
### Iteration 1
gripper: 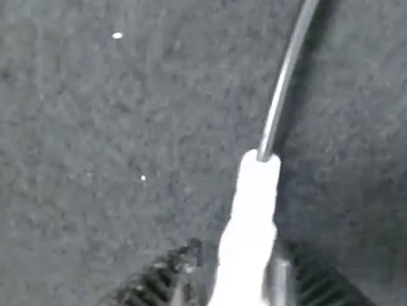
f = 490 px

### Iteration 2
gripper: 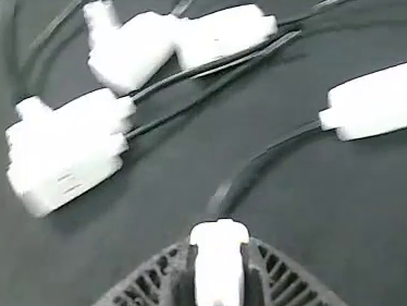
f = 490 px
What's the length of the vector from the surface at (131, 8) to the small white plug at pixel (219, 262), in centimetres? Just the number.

29.5

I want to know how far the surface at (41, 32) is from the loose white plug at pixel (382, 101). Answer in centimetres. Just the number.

24.9

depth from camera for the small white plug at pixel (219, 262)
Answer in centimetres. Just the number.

11.1

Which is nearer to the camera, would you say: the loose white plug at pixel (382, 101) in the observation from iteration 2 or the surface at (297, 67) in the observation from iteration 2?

loose white plug at pixel (382, 101) in the observation from iteration 2

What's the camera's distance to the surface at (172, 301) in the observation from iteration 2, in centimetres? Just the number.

10.4

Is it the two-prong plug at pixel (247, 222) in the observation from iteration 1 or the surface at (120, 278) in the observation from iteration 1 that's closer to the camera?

two-prong plug at pixel (247, 222) in the observation from iteration 1

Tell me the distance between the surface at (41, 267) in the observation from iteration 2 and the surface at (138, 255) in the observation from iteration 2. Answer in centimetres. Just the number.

5.3

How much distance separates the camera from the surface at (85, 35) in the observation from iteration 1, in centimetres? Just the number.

10.5

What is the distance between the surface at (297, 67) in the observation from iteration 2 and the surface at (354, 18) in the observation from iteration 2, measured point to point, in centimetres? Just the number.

5.3

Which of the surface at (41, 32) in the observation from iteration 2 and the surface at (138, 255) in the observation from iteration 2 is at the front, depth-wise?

surface at (138, 255) in the observation from iteration 2

